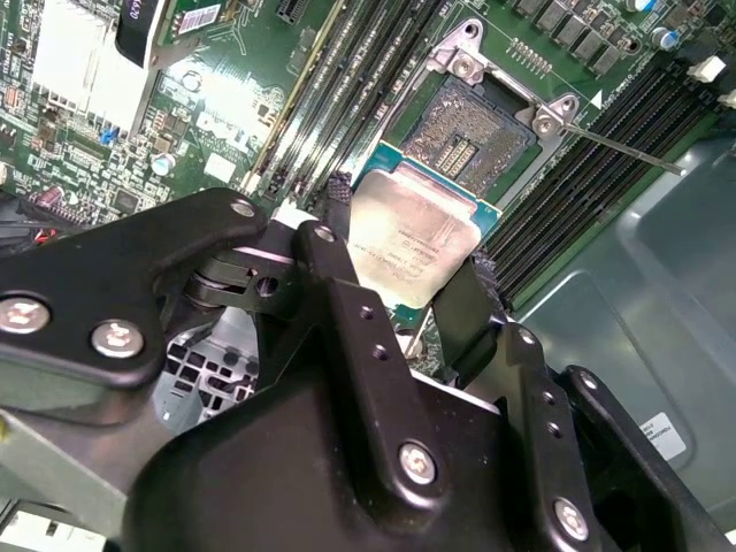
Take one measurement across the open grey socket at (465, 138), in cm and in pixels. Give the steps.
Physical span ≈ 5.1 cm
Edges: (424, 112), (511, 168)
Apparent span = sqrt((511 - 424)^2 + (168 - 112)^2) = 103 px
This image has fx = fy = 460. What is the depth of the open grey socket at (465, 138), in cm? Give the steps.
Distance from the camera = focal length * physical span / apparent span = 460 * 5.1 / 103 = 22.8 cm
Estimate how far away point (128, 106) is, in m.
0.20
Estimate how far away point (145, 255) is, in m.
0.08
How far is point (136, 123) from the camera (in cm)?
21.1
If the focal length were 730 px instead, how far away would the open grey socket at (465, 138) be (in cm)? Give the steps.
Distance from the camera = focal length * physical span / apparent span = 730 * 5.1 / 103 = 36.1 cm
